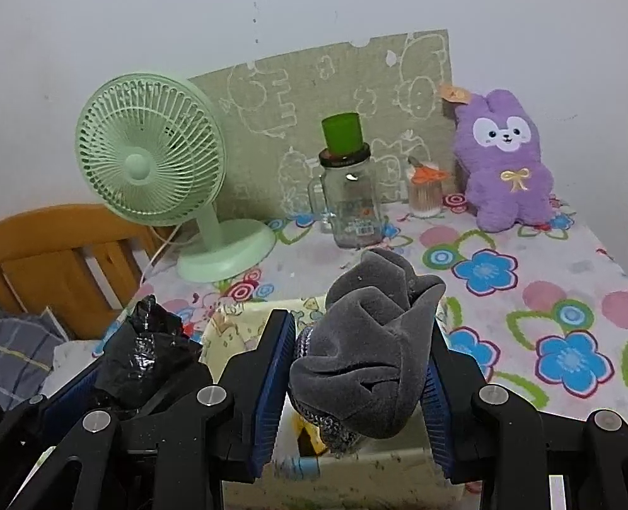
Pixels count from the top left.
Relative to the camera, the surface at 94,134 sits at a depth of 42.7 centimetres.
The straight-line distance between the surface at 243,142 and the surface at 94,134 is 28.0 centimetres.
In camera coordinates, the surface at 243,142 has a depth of 65.0 centimetres.
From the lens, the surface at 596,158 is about 56.9 centimetres away.
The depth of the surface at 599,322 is 32.2 centimetres.
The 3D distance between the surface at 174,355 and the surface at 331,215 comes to 43.6 centimetres.
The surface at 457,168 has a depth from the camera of 62.5 centimetres.
